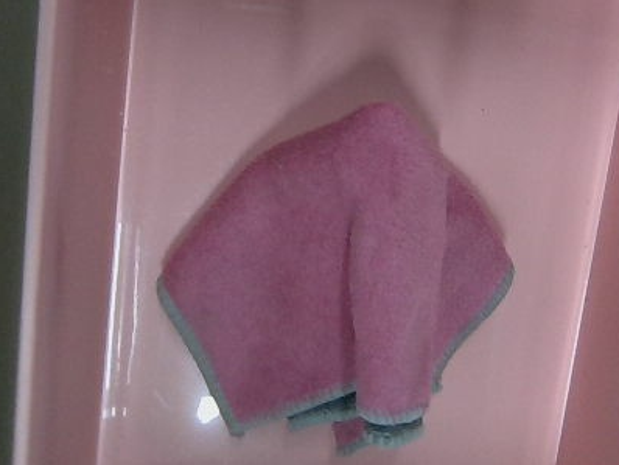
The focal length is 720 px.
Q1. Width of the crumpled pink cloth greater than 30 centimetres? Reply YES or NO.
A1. NO

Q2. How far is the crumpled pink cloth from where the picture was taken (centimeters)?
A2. 29.4 centimetres

